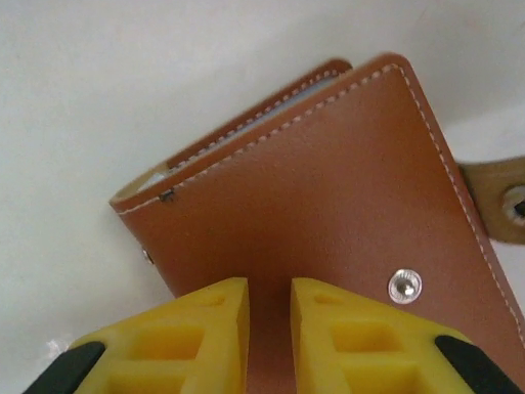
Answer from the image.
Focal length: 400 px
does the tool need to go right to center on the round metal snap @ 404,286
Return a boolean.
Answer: True
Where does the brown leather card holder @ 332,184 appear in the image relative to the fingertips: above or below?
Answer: Above
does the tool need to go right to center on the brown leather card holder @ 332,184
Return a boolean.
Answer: True
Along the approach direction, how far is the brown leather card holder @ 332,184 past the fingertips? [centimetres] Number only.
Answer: 1.1
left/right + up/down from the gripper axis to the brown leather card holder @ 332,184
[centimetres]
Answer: right by 1.4 / up by 2.4
